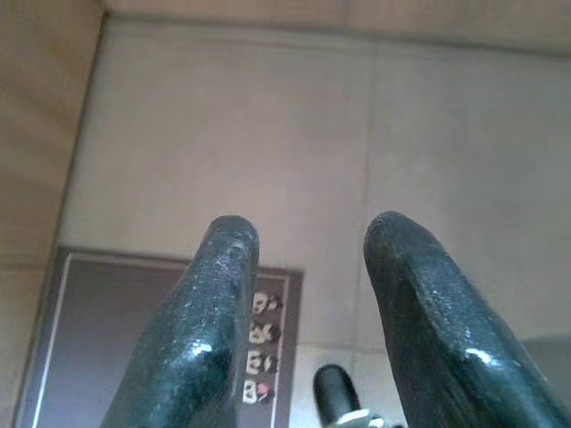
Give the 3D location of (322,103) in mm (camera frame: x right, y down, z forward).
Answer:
(68, -217, 724)

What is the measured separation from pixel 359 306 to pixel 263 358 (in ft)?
0.629

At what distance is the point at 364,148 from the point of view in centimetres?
70.2

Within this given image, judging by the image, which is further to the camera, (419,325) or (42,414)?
(42,414)

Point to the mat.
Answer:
(132,337)

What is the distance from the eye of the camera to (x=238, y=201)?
0.687m

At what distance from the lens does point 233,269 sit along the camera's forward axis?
7.0cm

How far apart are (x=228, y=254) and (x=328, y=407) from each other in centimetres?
58.8

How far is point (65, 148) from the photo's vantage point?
2.220 feet

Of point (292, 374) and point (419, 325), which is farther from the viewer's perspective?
point (292, 374)

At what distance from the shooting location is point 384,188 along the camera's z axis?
68.6 centimetres

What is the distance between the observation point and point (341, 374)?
613 millimetres

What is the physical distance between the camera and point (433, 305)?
61 mm

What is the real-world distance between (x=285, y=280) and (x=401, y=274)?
0.594 meters

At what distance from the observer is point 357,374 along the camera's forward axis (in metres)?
0.624

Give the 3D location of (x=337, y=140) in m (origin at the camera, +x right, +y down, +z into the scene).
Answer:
(0.095, -0.141, 0.706)

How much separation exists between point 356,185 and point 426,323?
0.640 metres
